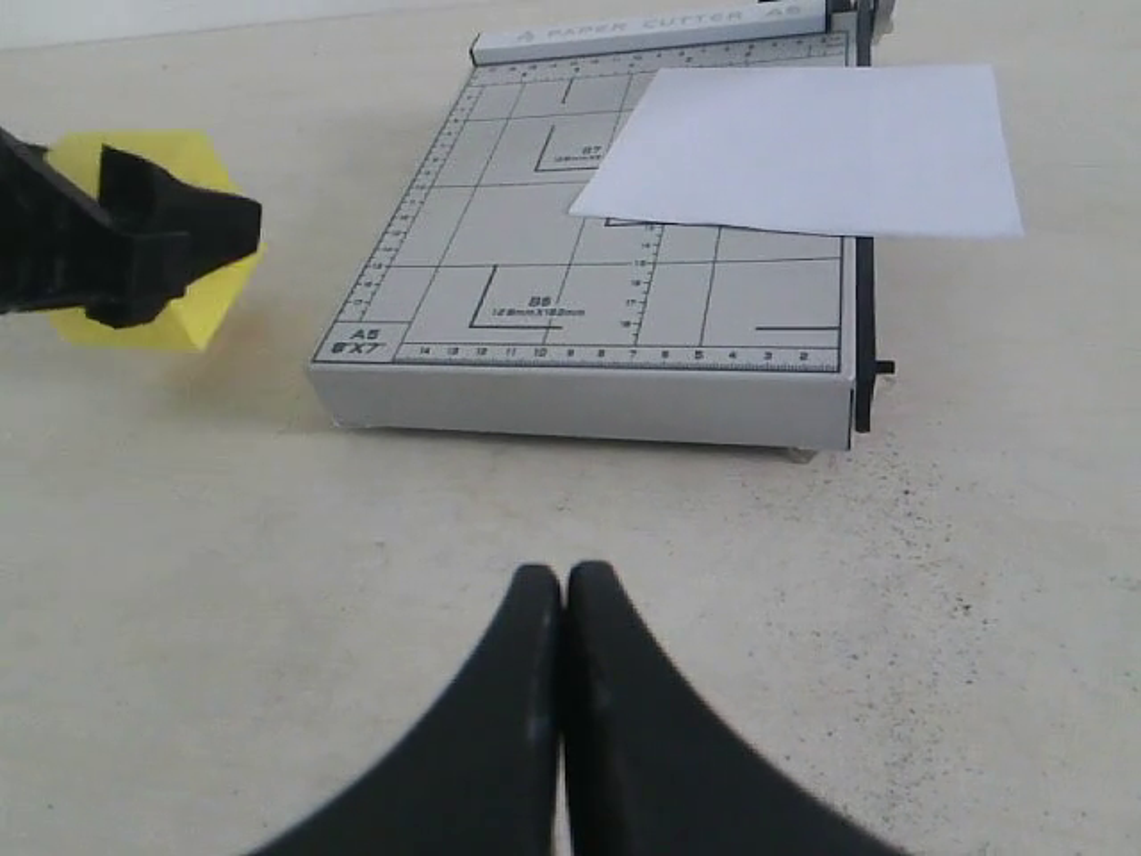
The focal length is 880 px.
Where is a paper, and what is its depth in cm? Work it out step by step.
Location: (874, 152)
Edges: (610, 151), (1006, 151)
Apparent size = 1006 − 610 = 396 px
True size ≈ 14.1 cm
Depth = focal length × true size ÷ apparent size = 880 × 14.1 ÷ 396 = 31.3 cm
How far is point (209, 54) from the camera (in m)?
0.62
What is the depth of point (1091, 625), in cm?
22.1
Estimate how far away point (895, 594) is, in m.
0.24
